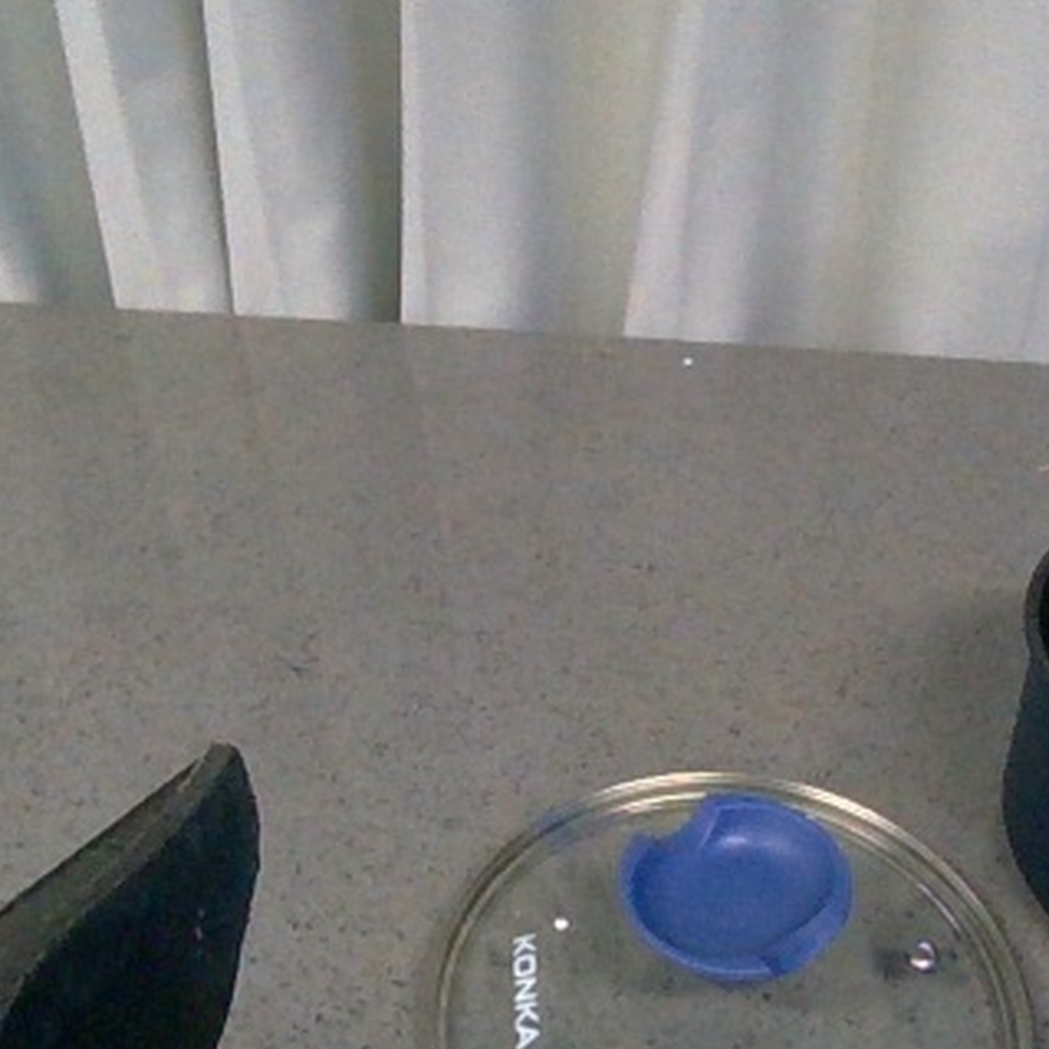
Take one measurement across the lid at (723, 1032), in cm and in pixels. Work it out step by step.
Real span ≈ 16.4 cm
Edges: (422, 1032), (1030, 1032)
Span in pixels = 1030 − 422 = 608 px
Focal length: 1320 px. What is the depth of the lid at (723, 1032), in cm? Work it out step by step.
Depth = focal length × real span ÷ span in pixels = 1320 × 16.4 ÷ 608 = 35.6 cm
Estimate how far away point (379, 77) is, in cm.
70.6
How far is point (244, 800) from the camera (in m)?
0.101
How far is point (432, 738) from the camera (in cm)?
45.8
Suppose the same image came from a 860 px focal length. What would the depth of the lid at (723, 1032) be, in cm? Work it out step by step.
Depth = focal length × real span ÷ span in pixels = 860 × 16.4 ÷ 608 = 23.2 cm
